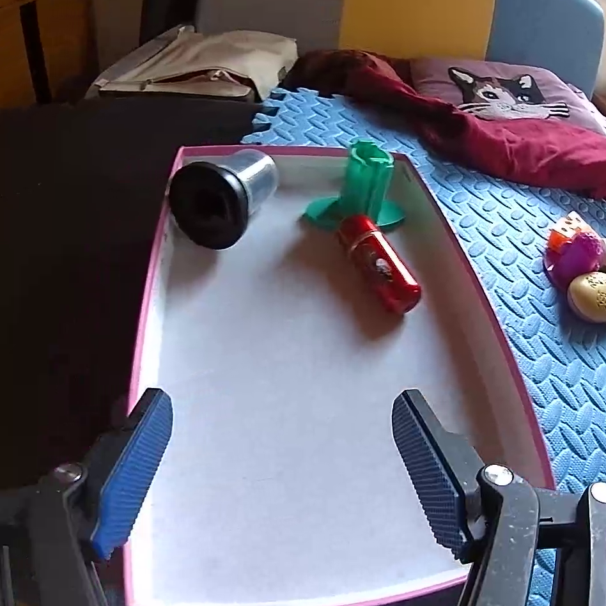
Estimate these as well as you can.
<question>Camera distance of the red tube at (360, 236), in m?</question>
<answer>0.245m</answer>
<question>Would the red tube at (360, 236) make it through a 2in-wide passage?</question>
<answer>yes</answer>
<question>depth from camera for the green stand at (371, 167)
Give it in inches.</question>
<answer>9.6in</answer>
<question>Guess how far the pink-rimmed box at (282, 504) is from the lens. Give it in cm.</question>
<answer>15.9cm</answer>
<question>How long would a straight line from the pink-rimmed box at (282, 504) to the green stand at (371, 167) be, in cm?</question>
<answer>20.4cm</answer>
